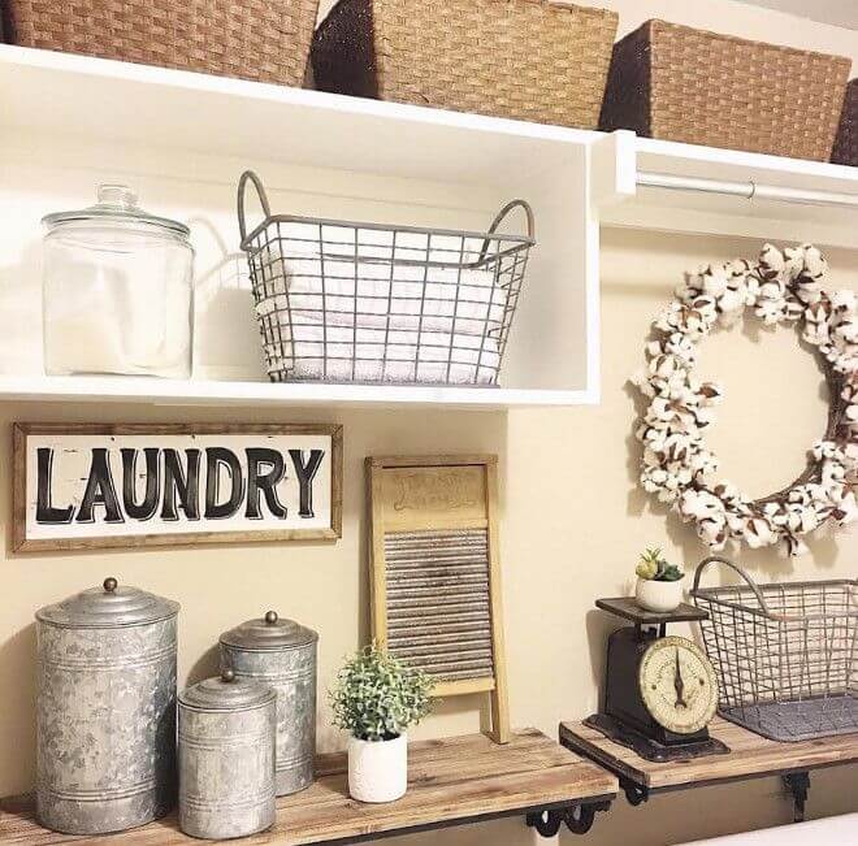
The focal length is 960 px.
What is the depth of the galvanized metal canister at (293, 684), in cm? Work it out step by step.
Opposite edges: (238, 624), (311, 783)
Real span ~ 25.3 cm
Span in the image = sqrt((311 - 238)**2 + (783 - 624)**2) = 175 px
Depth = focal length * real span / span in the image = 960 * 25.3 / 175 = 138.8 cm
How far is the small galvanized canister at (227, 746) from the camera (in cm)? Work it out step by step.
Opposite edges: (226, 672), (226, 840)
Real span ~ 21.9 cm
Span in the image = 840 - 672 = 168 px
Depth = focal length * real span / span in the image = 960 * 21.9 / 168 = 125.1 cm
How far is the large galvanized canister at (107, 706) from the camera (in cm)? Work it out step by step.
Opposite edges: (107, 578), (107, 834)
Real span ~ 33.6 cm
Span in the image = 834 - 578 = 256 px
Depth = focal length * real span / span in the image = 960 * 33.6 / 256 = 126.0 cm
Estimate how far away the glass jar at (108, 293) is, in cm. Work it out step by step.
Opposite edges: (118, 185), (118, 375)
Real span ~ 24.5 cm
Span in the image = 375 - 185 = 190 px
Depth = focal length * real span / span in the image = 960 * 24.5 / 190 = 123.8 cm
